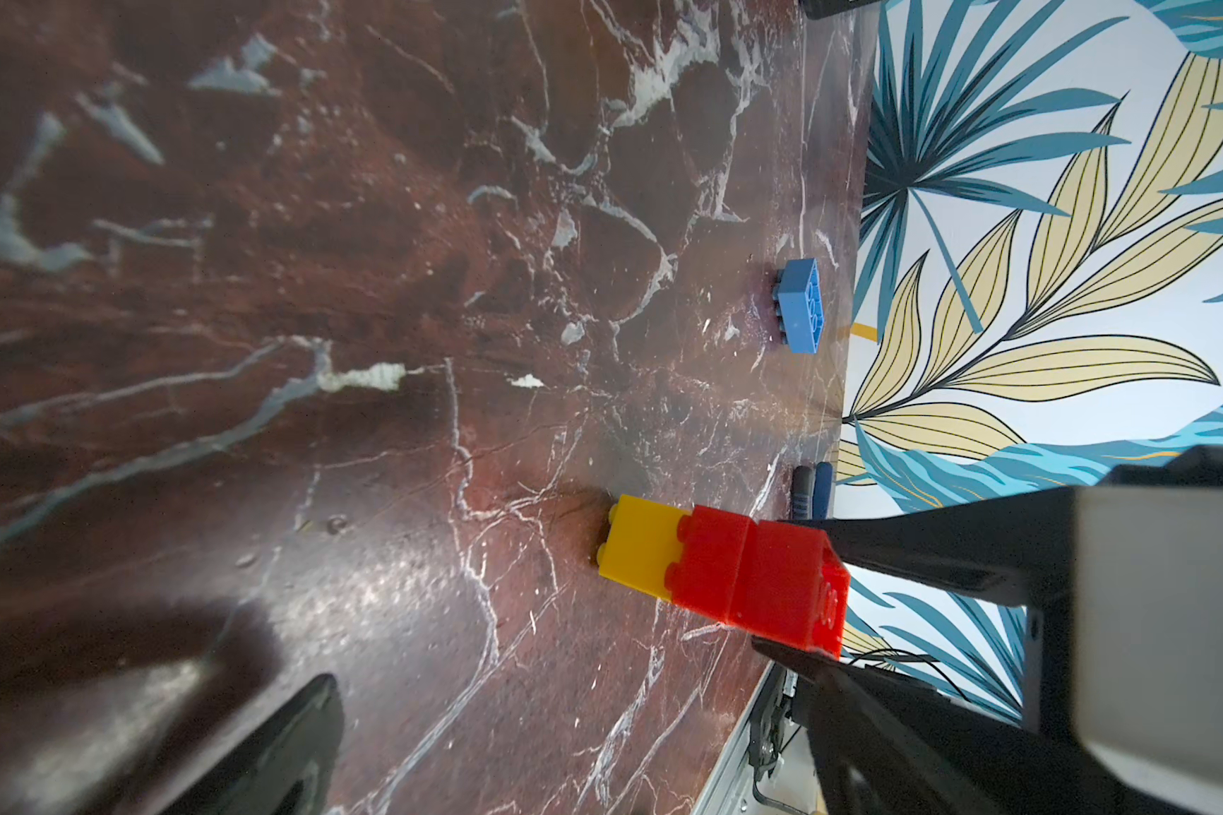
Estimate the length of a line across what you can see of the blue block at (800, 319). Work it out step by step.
Real span ≈ 6.9 cm
Opposite edges: (792, 261), (805, 353)
Apparent span = sqrt((805 - 792)^2 + (353 - 261)^2) = 93 px
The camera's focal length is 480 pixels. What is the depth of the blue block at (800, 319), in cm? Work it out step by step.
Distance from the camera = focal length * real span / apparent span = 480 * 6.9 / 93 = 35.6 cm
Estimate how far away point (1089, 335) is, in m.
0.546
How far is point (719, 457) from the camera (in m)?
0.300
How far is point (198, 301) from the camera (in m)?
0.084
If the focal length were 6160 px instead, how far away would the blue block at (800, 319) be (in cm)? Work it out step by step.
Distance from the camera = focal length * real span / apparent span = 6160 * 6.9 / 93 = 457.0 cm
